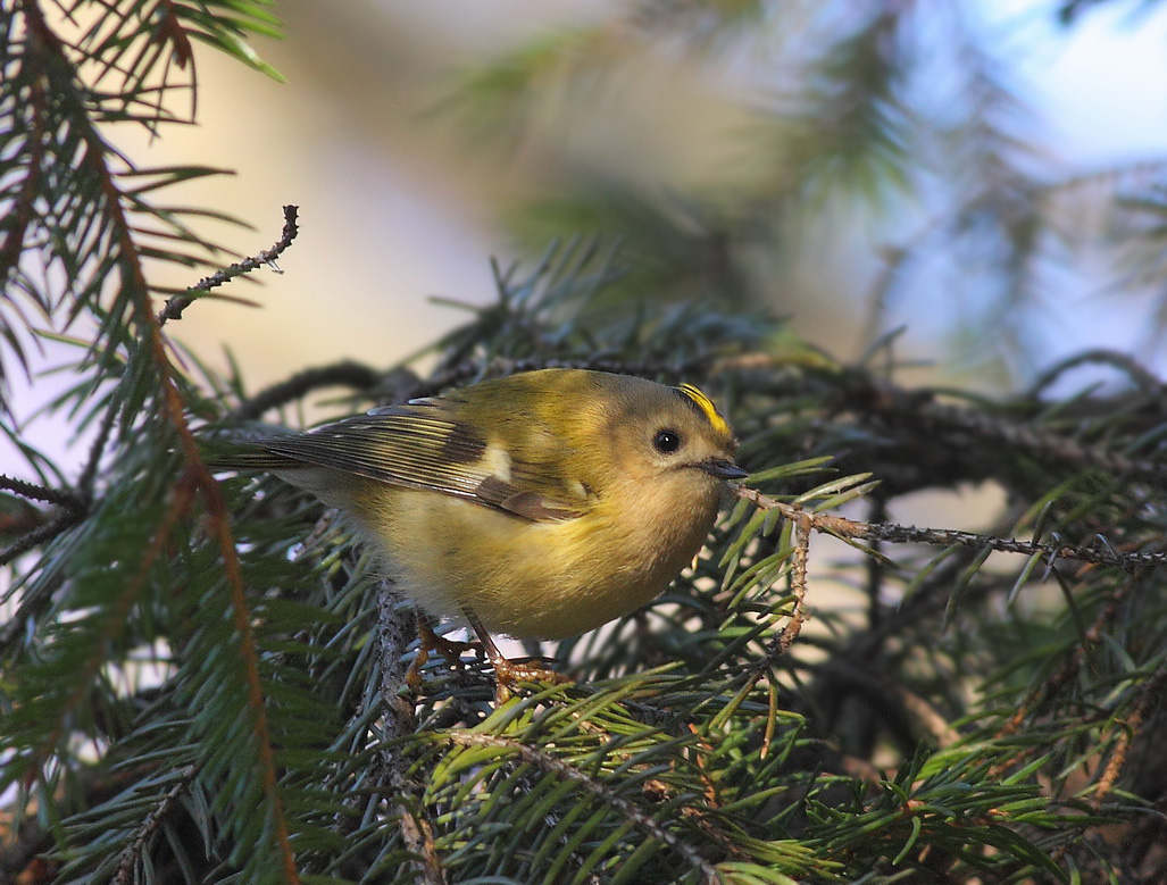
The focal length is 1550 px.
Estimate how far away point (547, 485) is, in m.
0.283
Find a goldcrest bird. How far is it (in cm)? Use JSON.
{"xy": [526, 494], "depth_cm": 28.0}
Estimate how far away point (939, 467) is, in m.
0.309
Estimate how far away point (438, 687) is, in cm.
23.6
